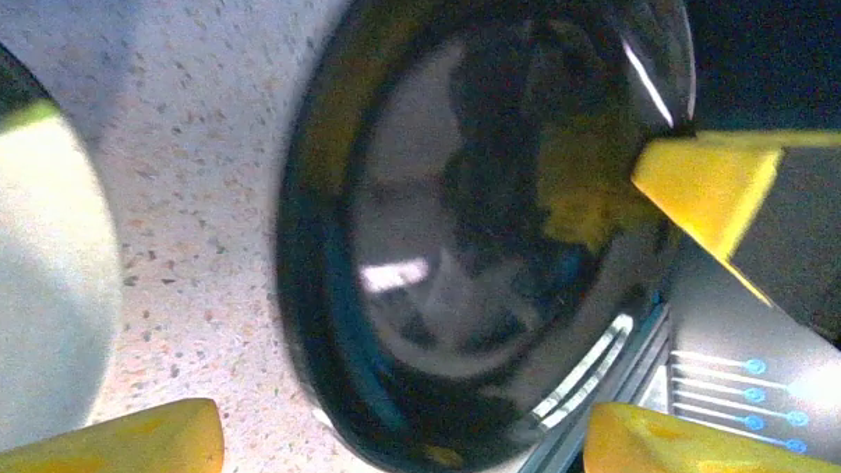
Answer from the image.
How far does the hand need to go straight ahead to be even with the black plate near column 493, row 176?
7.6 centimetres
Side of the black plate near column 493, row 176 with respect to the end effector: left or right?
Right
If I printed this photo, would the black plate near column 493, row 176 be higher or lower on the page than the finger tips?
Higher
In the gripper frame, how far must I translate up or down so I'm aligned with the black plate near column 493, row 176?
1.7 centimetres up
